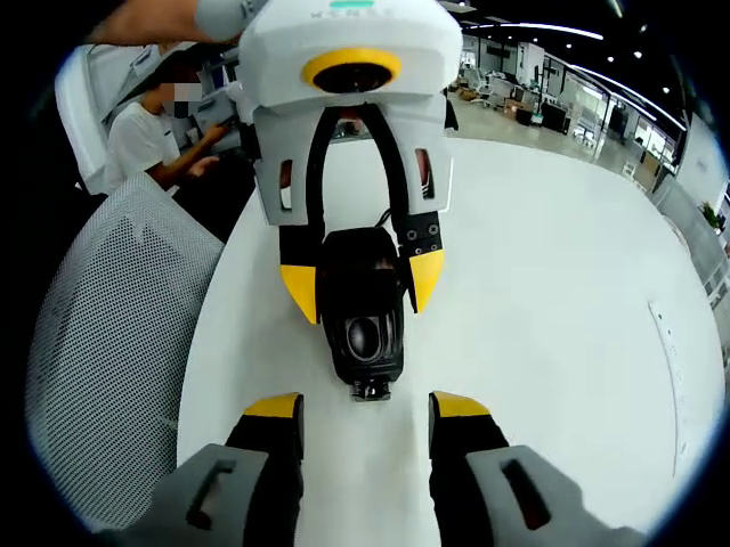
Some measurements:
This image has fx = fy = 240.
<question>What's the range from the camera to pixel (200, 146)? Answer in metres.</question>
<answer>Estimated at 0.724 m.</answer>
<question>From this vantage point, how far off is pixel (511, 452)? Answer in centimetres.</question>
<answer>Its depth is about 4.5 cm.</answer>
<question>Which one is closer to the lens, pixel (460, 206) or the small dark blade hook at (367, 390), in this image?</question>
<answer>The small dark blade hook at (367, 390), by the look of it.</answer>
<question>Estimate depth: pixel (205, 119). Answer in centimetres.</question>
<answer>Pixel (205, 119) sits about 85.3 cm away.</answer>
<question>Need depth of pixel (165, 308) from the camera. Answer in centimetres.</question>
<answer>19.4 cm or so.</answer>
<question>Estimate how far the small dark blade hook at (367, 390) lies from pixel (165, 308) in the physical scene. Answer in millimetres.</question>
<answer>Around 230 mm.</answer>
